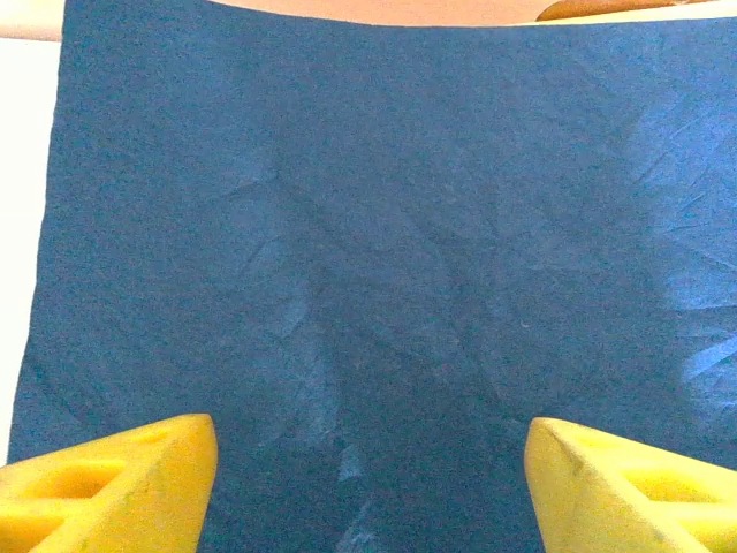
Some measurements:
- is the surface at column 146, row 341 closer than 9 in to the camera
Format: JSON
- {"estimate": true}
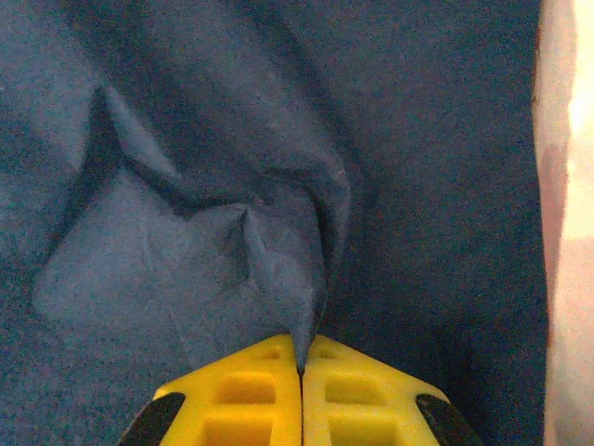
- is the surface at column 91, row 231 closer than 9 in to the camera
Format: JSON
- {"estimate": true}
